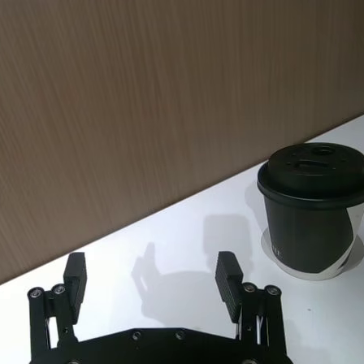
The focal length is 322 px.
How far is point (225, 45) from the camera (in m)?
0.387
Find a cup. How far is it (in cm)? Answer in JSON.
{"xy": [318, 213], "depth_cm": 23.3}
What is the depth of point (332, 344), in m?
0.227
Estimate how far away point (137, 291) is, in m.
0.305
